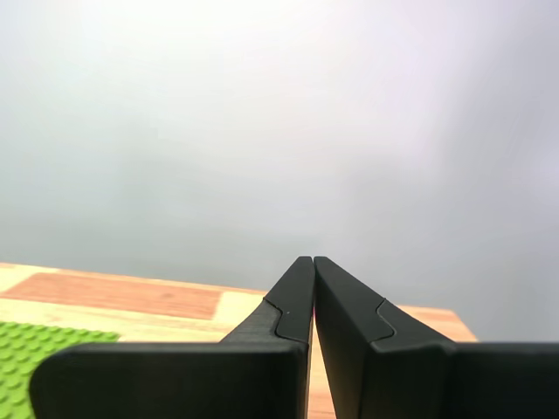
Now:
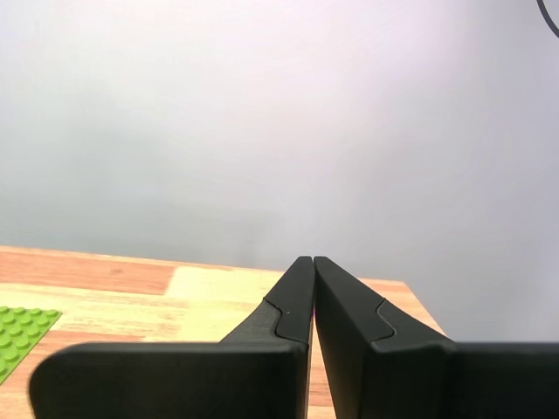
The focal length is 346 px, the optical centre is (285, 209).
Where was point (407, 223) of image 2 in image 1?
[450, 247]
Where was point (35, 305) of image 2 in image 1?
[96, 327]
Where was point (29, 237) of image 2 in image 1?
[83, 260]
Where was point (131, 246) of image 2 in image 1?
[175, 269]
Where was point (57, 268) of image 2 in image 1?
[113, 291]
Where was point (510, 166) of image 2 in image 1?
out of view
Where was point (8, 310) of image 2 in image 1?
[73, 331]
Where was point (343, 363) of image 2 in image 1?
on the gripper
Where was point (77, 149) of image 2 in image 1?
[128, 177]
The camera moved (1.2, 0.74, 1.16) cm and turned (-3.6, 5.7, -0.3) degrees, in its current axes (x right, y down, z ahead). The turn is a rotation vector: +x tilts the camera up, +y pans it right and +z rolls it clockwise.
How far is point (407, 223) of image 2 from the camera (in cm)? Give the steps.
Same point in image 1: (450, 247)
Lens distortion: small
With the camera's turn undone = (450, 247) rotated by (3.6, -5.7, 0.3) degrees = (409, 225)
Shift in x = 409 − 407 = 2 px, too small to triangulate
Depth by eye ≈ 109.6 cm
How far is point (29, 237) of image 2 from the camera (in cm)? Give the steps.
Same point in image 1: (83, 260)
Lens distortion: small
With the camera's turn undone = (83, 260) rotated by (3.6, -5.7, 0.3) degrees = (35, 239)
Shift in x = 35 − 29 = 6 px, too small to triangulate
Depth by eye ≈ 101.5 cm
